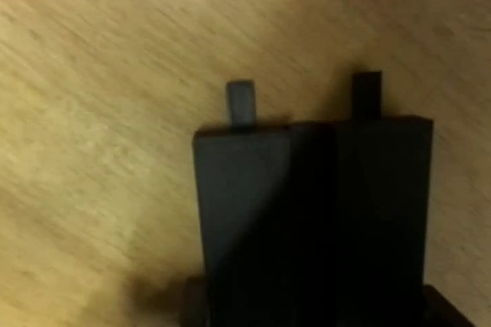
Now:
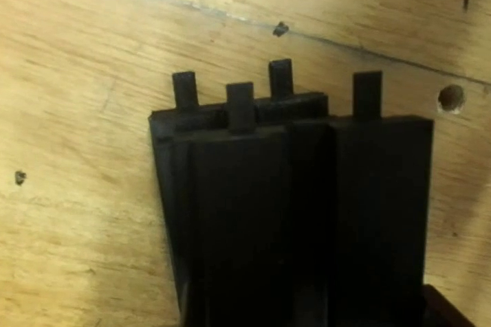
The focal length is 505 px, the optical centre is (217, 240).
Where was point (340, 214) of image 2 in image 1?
moved
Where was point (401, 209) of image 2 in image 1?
moved
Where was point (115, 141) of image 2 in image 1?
out of view
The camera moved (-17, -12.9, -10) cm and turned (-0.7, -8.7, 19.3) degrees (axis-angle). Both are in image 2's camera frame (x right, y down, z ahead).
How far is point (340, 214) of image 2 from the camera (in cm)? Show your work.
In image 1: it moved, so can't triangulate
Depth by eye ≈ 13.7 cm
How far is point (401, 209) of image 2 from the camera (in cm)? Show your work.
In image 1: it moved, so can't triangulate
Depth by eye ≈ 13.9 cm
